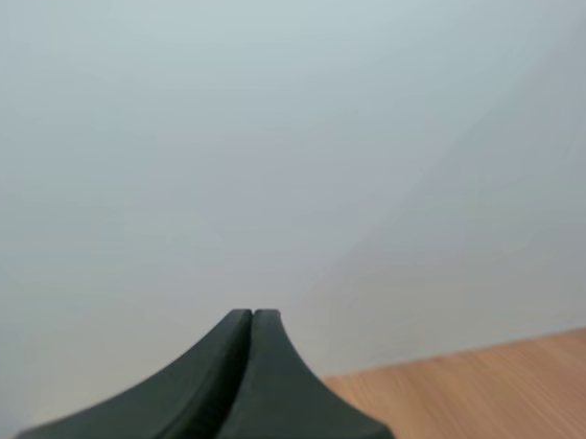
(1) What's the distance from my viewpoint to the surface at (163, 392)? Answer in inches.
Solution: about 3 in
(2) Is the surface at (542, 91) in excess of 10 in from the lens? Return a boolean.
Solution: true
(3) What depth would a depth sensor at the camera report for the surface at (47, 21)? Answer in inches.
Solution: about 16 in
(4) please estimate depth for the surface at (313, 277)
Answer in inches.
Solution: about 20 in
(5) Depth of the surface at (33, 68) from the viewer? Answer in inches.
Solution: about 17 in
